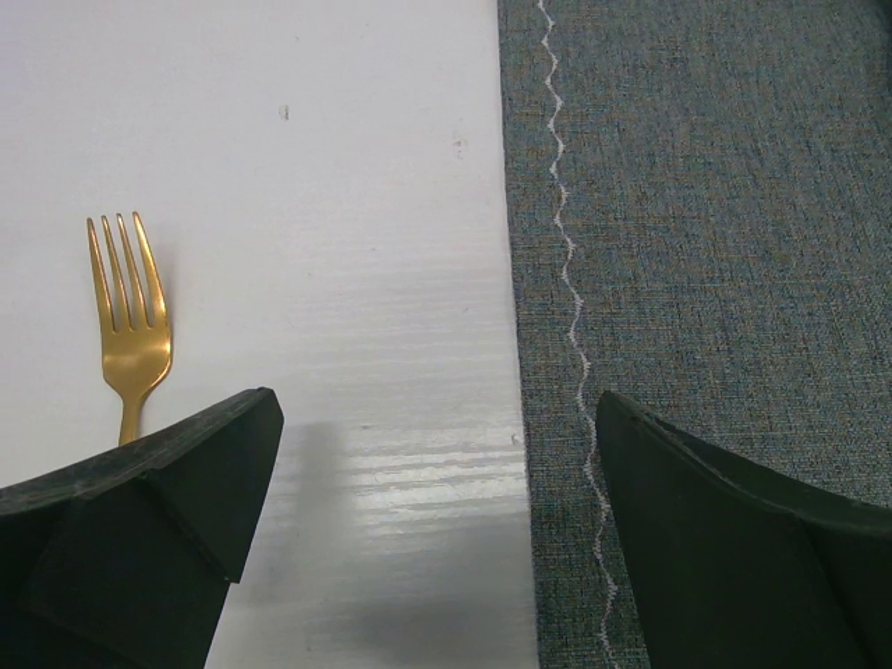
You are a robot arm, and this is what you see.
**How far from the tips of my gripper is the cloth @ x=698, y=145? I need it in centimeters.**
15.6 cm

**Is the gold fork @ x=137, y=354 still farther away than 7.9 cm along the line the tool tip is pointing?**
No

**Looking at the image, is the gold fork @ x=137, y=354 situated on the gripper's left or right?**
Left

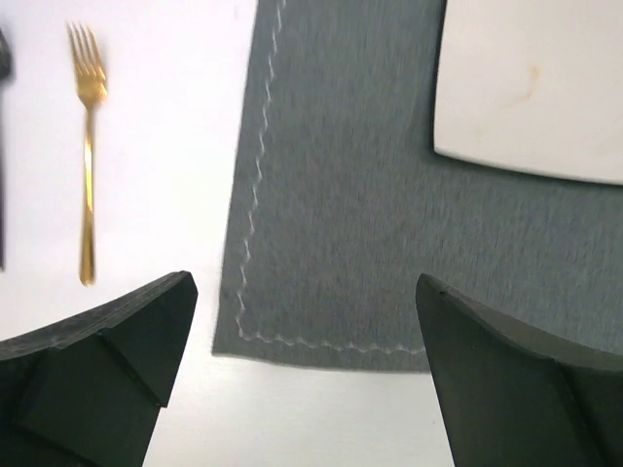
**How far from the tips of my gripper is the placemat @ x=347, y=206? I need it in centimeters.**
19.4 cm

**Is the gold fork @ x=88, y=60 still farther away than 10 cm along the line the tool tip is pointing?**
Yes

**Looking at the image, is the gold fork @ x=88, y=60 situated on the gripper's left or right?**
Left

